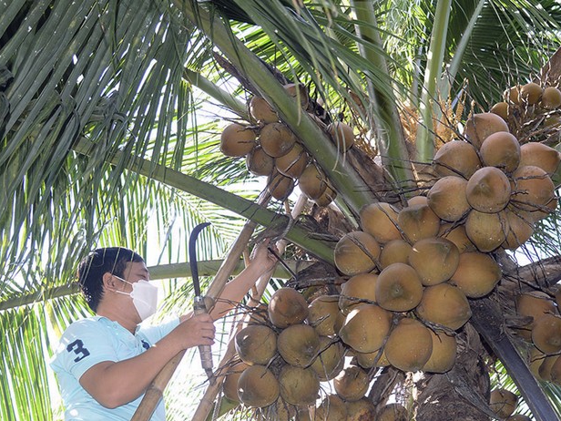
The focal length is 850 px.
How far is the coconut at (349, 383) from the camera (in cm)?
244.5
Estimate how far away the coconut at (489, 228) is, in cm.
205.7
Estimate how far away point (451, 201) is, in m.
2.068
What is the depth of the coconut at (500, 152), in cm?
208.6
